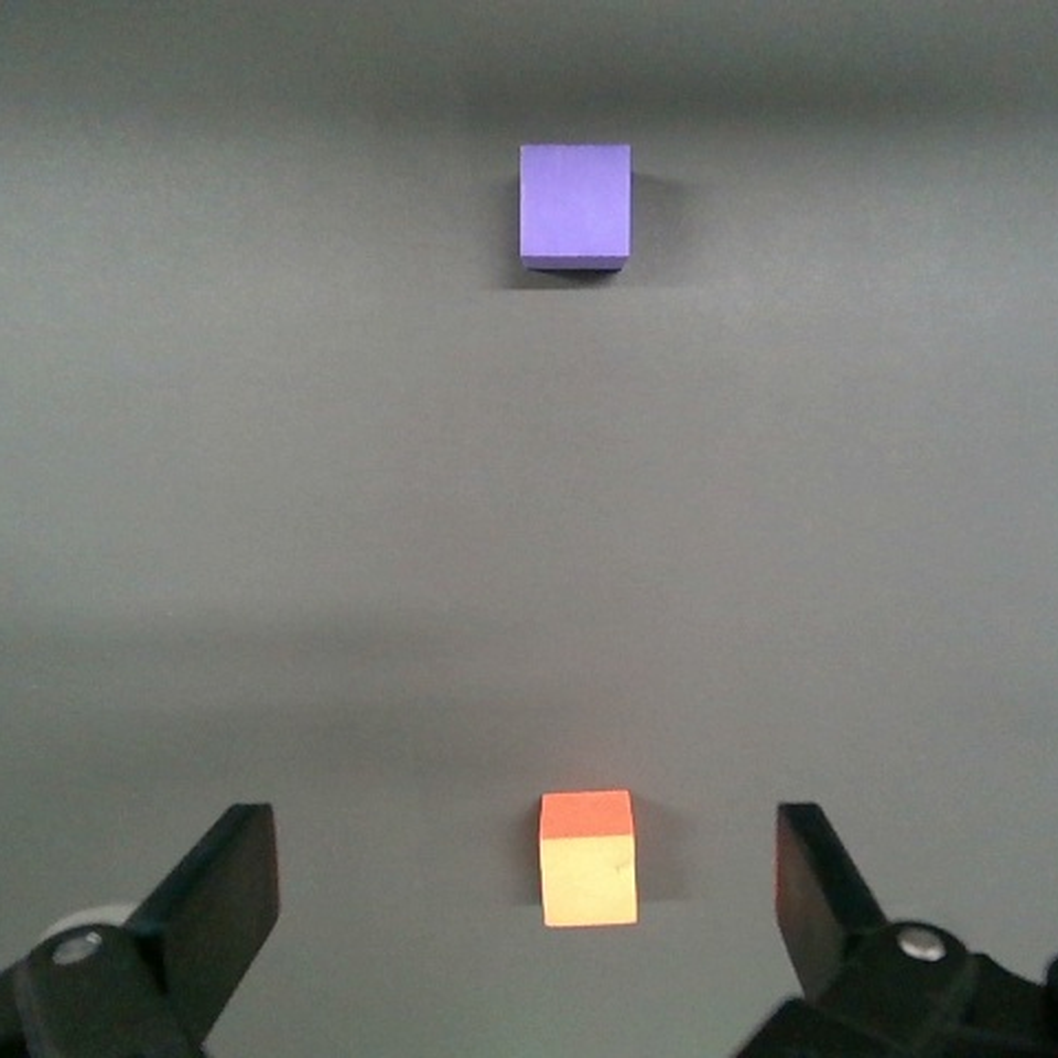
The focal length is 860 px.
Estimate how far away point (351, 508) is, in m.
0.566
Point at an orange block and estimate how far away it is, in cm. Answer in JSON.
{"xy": [587, 856], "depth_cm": 54.6}
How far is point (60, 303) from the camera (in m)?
0.543
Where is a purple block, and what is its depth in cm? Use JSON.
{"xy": [576, 203], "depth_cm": 47.8}
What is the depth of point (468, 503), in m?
0.564
